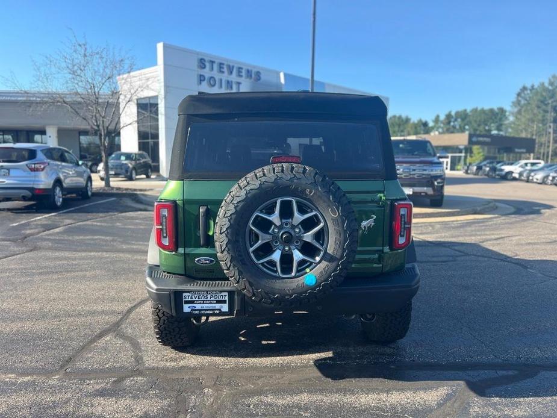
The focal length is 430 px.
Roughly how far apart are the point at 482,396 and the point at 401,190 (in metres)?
1.63

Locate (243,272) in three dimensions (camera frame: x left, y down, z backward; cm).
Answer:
(24, 43, -293)

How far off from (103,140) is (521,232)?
15.2m

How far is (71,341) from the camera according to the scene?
3.99m

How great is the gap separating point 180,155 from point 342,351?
220cm

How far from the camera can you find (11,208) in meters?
12.1

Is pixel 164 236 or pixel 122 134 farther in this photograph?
pixel 122 134

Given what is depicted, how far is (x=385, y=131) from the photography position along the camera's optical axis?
358 cm

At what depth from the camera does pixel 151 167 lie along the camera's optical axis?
2739cm

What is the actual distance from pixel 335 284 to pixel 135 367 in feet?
5.95

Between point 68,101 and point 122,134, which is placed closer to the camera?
point 68,101

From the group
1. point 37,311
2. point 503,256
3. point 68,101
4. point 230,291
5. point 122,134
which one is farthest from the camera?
point 122,134

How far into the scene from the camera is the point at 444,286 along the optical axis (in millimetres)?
5691

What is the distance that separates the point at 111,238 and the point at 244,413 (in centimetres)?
681

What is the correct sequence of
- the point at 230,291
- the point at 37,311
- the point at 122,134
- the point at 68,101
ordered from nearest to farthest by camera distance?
the point at 230,291
the point at 37,311
the point at 68,101
the point at 122,134

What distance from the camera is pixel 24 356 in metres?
3.68

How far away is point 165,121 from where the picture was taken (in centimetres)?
2658

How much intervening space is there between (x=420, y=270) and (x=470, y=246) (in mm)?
2462

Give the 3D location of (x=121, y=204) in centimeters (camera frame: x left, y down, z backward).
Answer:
(505, -15, -1384)

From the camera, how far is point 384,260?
11.1 feet

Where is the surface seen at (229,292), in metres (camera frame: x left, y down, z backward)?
(0.36, 0.61, -3.14)

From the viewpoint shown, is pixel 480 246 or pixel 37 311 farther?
pixel 480 246

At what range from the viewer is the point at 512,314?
4.74 meters
